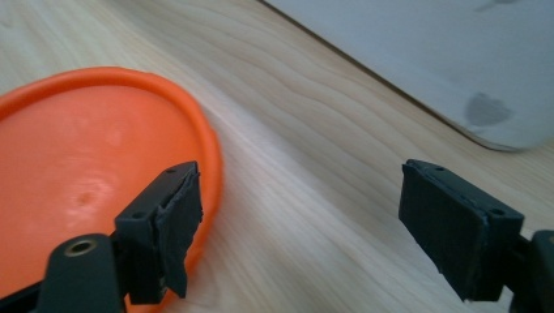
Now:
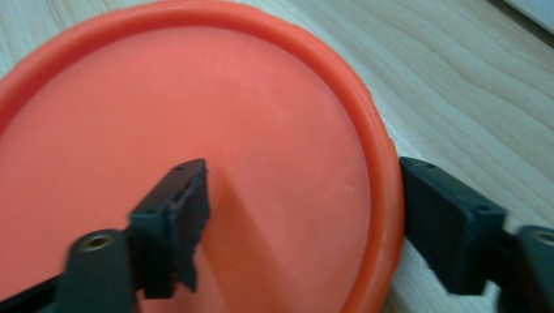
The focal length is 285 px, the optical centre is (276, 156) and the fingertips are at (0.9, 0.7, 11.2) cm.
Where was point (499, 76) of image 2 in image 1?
[314, 85]
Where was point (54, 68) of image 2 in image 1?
out of view
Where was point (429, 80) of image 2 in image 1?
[265, 94]
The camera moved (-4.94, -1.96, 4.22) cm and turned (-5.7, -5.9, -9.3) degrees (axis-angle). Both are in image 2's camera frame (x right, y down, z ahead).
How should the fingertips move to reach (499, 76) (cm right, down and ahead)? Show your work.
Same point in image 1: (314, 85)
Lens distortion: small
Without the rotation = (314, 85) rotated by (5.7, 5.9, 9.3) degrees = (360, 62)
Shift in x = 360 - 499 = -139 px
Pixels from centre = 360 - 276 = 84 px
Depth = (focal length * move right - pixels from centre * move ahead) / shift = (285 * (-4.94) - 84 * 4.22) / (-139) = (-1407.9 - 354.48) / (-139) = -1762.38 / (-139) = 12.7 cm
Right of the camera: about 10.1 cm
Down from the camera: about -3.6 cm
From the fingertips = (right, down, depth) - fingertips = (10.1, -3.6, 12.7) - (0.9, 0.7, 11.2) = (9.2, -4.3, 1.5) cm
Is that point where the fingertips would close? no
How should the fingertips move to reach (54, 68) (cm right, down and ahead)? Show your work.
Same point in image 1: out of view, so can't triangulate
Depth: about 11.6 cm
Right of the camera: about -9.2 cm
Down from the camera: about -3.6 cm
From the fingertips = (right, down, depth) - fingertips = (-9.2, -3.6, 11.6) - (0.9, 0.7, 11.2) = (-10.1, -4.3, 0.4) cm
Is that point where the fingertips would close? no
